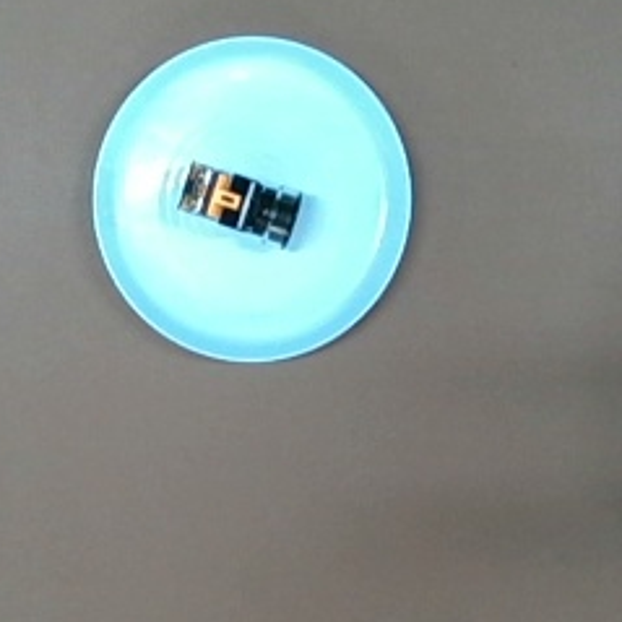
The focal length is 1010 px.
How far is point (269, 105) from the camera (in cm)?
58.7
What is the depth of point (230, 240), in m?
0.60
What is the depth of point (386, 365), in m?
0.62
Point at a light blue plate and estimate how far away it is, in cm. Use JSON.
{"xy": [269, 110], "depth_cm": 58.8}
